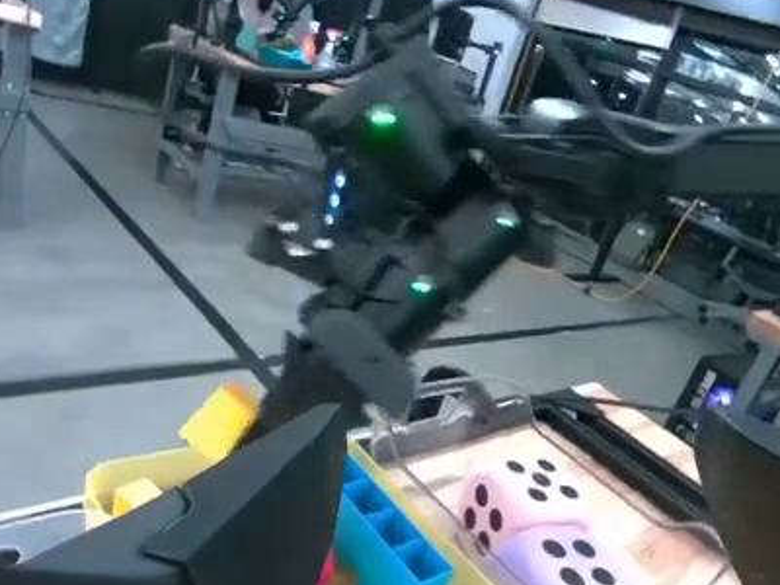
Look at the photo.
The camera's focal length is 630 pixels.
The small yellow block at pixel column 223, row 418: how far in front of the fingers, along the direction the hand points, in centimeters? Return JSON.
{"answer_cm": 22.8}
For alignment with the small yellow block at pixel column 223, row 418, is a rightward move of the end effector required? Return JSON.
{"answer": false}
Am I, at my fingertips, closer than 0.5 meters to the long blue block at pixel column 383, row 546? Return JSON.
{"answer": true}
